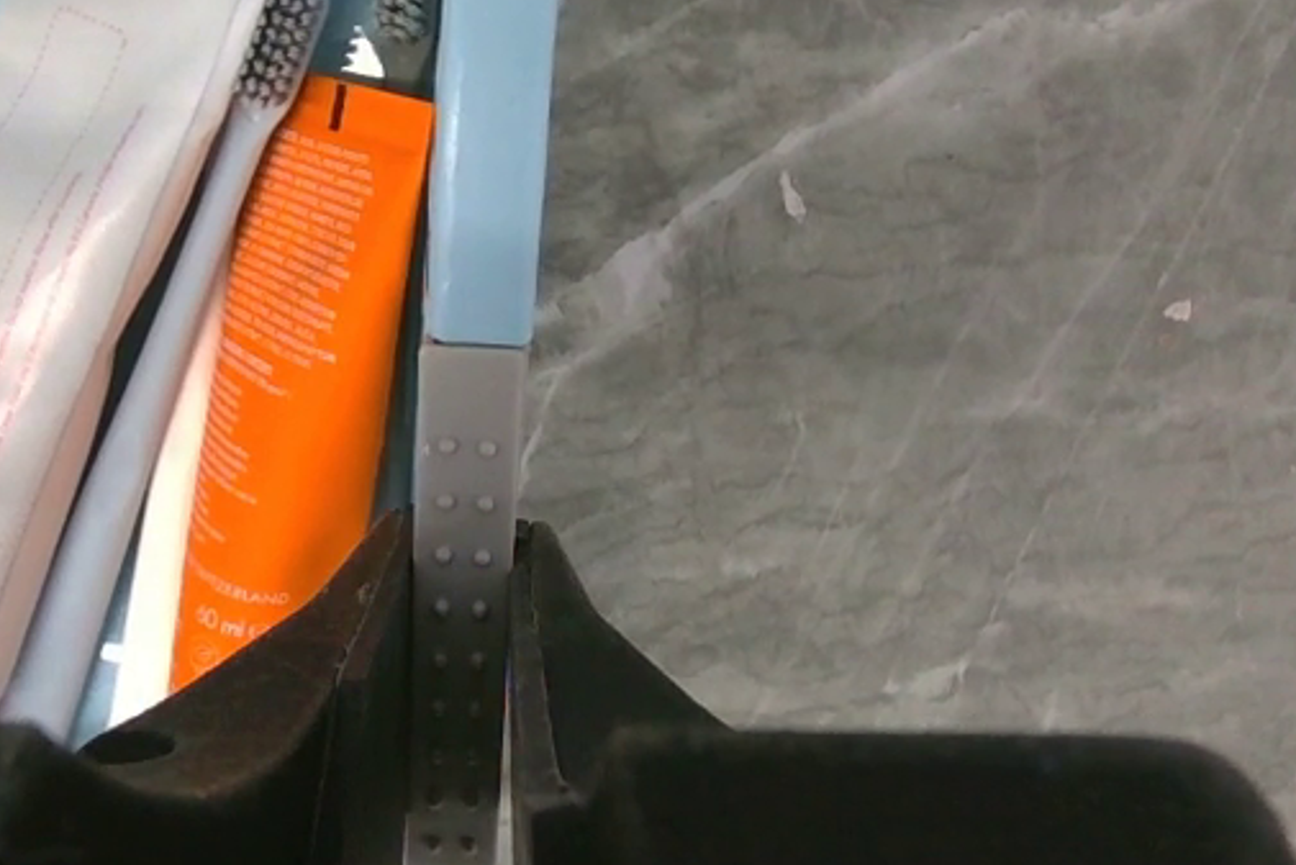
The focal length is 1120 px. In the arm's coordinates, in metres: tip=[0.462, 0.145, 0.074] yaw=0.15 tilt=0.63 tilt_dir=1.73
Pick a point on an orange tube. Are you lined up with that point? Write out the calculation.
Orange tube: pixel (332, 206)
Spot straight below the gripper: (481, 425)
Gap right in the picture ~ -0.022 m
Gap up in the picture ~ 0.042 m
Picture right, in the arm's axes = (cos(yaw), sin(yaw)) = (cos(0.15), sin(0.15)) = (0.989, 0.149)
Picture up, in the arm's axes = (-sin(yaw), cos(yaw)) = (-0.149, 0.989)
Move = gap right * picture right + gap up * picture up = -0.022 * (0.989, 0.149) + 0.042 * (-0.149, 0.989) = (-0.028, 0.038) m
New position = tip + move = (0.462, 0.145) + (-0.028, 0.038) = (0.434, 0.183) m
Distance to move = sqrt((-0.028)**2 + 0.038**2) = 0.047 m
Lined up (within 0.02 m)? 0.047 >= 0.02, so no
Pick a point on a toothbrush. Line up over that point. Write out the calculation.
Toothbrush: pixel (44, 689)
Spot straight below the gripper: (481, 425)
Gap right in the picture ~ -0.078 m
Gap up in the picture ~ -0.043 m
Picture right, in the arm's axes = (cos(yaw), sin(yaw)) = (cos(0.15), sin(0.15)) = (0.989, 0.149)
Picture up, in the arm's axes = (-sin(yaw), cos(yaw)) = (-0.149, 0.989)
Move = gap right * picture right + gap up * picture up = -0.078 * (0.989, 0.149) + (-0.043) * (-0.149, 0.989) = (-0.071, -0.054) m
New position = tip + move = (0.462, 0.145) + (-0.071, -0.054) = (0.391, 0.091) m
Distance to move = sqrt((-0.071)**2 + (-0.054)**2) = 0.089 m
Lined up before moving (within 0.02 m)? 0.089 >= 0.02, so no
